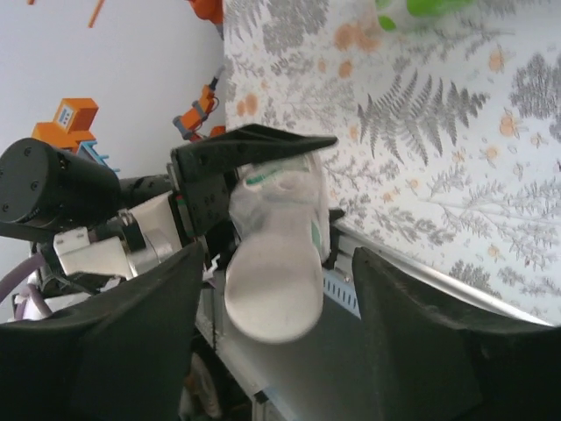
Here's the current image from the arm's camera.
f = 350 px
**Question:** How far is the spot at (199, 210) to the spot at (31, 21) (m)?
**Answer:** It comes to 0.552 m.

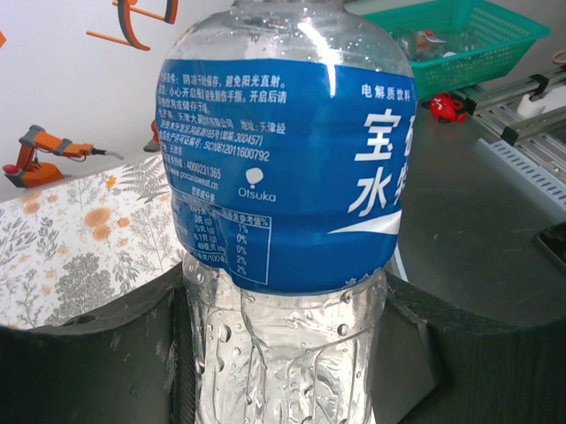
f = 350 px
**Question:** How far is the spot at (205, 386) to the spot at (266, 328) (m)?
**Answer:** It comes to 0.032 m.

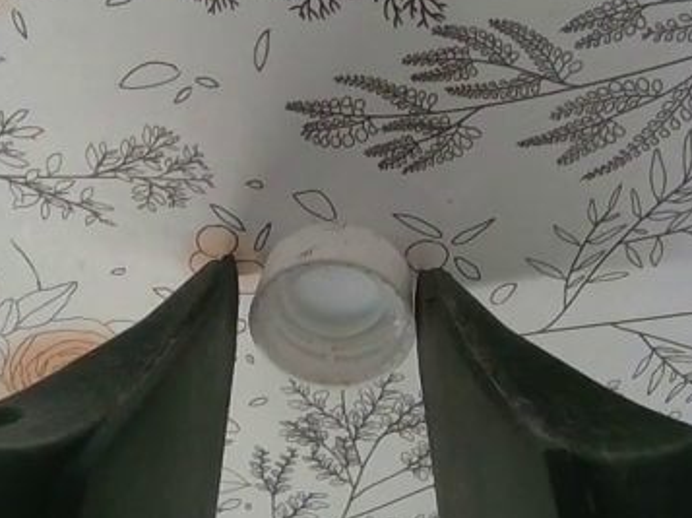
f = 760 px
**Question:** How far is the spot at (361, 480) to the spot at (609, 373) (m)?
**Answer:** It comes to 0.064 m.

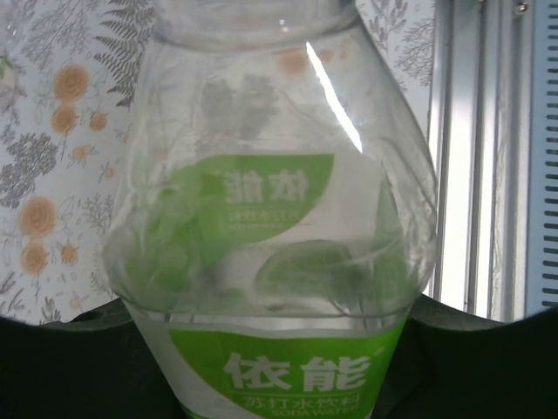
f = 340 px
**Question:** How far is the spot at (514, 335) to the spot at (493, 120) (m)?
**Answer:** It comes to 0.334 m.

